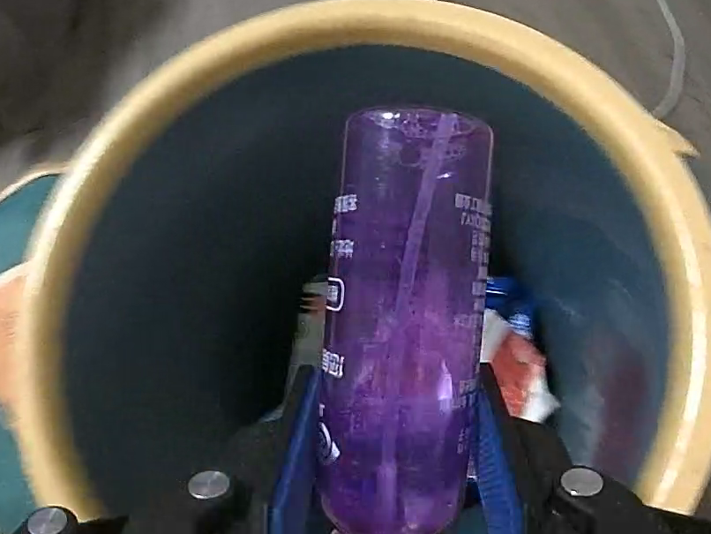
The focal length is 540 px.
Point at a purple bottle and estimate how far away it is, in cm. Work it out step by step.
Location: (409, 253)
Edges: (323, 383), (475, 395)
Apparent size = √((475 − 323)² + (395 − 383)²) = 152 px
Actual size ≈ 2.9 cm
Depth = focal length × actual size / apparent size = 540 × 2.9 / 152 = 10.3 cm
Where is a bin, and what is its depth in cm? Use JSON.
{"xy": [183, 229], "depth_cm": 24.5}
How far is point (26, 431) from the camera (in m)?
0.159
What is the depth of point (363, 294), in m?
0.097
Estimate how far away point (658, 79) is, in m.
0.461
